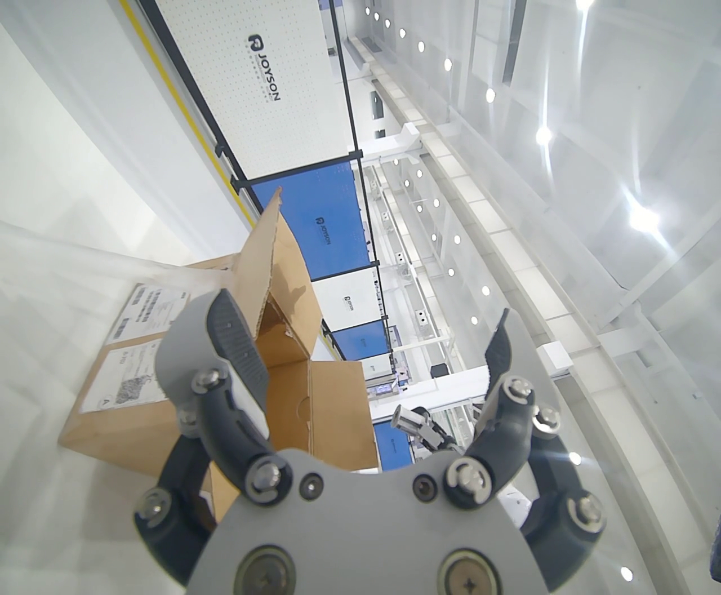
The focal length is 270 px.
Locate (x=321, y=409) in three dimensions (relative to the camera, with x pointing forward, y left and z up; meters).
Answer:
(0.526, 0.091, -0.222)

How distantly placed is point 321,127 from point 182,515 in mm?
2548

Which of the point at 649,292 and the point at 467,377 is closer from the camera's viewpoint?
the point at 649,292

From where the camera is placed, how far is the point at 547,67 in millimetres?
3895

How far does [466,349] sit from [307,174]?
585.3 cm

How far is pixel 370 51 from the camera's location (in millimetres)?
8026

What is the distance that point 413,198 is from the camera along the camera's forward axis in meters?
7.960

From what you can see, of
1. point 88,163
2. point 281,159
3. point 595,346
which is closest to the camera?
point 88,163

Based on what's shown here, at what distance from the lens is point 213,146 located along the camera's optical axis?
7.082 feet

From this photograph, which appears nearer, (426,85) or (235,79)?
(235,79)

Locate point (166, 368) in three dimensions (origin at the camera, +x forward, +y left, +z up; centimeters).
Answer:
(8.0, 6.2, -2.2)

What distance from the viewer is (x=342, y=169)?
7.989 feet

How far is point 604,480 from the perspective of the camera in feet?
13.931

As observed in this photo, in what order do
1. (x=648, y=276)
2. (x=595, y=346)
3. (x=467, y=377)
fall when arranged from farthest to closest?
(x=467, y=377) > (x=595, y=346) > (x=648, y=276)

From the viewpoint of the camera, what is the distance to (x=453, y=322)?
23.206ft

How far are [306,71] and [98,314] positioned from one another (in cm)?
223.5

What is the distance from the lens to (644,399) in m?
3.895

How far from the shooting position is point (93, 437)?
236 mm

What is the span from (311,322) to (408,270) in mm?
7190

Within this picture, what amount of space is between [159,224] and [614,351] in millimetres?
5611

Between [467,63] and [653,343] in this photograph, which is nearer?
[653,343]

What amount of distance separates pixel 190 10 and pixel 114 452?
241.9 centimetres

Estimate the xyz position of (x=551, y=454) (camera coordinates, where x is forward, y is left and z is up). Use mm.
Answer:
(73, -52, -45)
